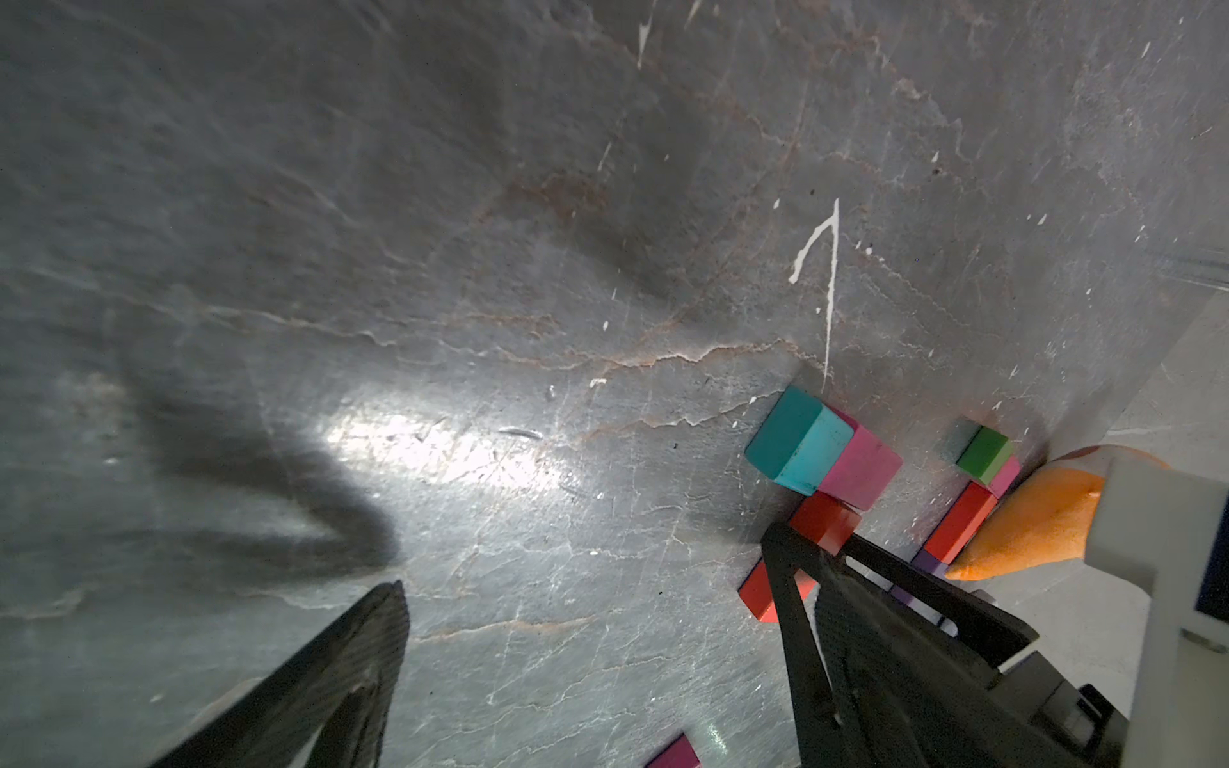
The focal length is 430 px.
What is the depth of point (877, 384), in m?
0.183
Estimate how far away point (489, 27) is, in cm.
6.8
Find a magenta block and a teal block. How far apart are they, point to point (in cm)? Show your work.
Magenta block: pixel (864, 470), depth ≈ 17.6 cm
Teal block: pixel (800, 441), depth ≈ 14.1 cm
Difference in the image plane ≈ 4.5 cm
Depth difference = 17.6 - 14.1 = 3.5 cm
Straight-line distance = sqrt(difference in the image plane^2 + depth difference^2) = sqrt(4.5^2 + 3.5^2) = 5.7 cm
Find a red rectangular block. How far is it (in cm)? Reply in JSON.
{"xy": [975, 502], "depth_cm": 31.7}
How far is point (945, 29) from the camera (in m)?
0.117
